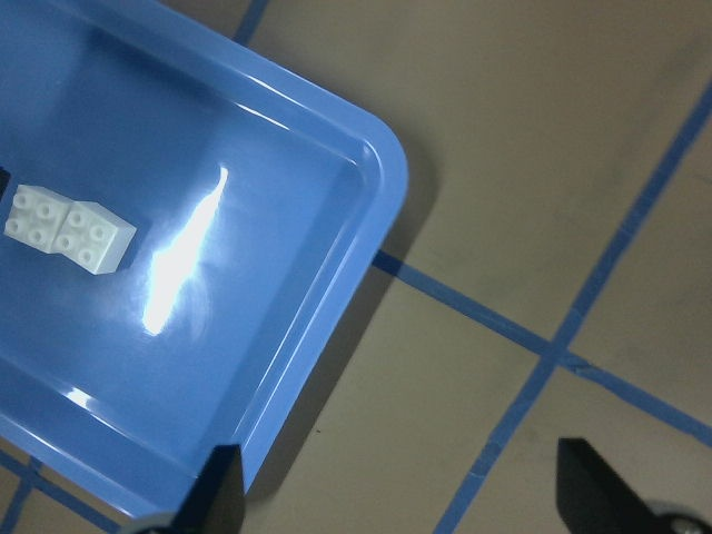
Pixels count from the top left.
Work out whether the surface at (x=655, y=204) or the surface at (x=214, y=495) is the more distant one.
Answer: the surface at (x=655, y=204)
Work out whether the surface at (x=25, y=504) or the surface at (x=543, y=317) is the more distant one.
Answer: the surface at (x=25, y=504)
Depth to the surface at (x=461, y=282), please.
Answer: 0.29 m
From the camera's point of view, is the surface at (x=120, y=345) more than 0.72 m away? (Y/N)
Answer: N
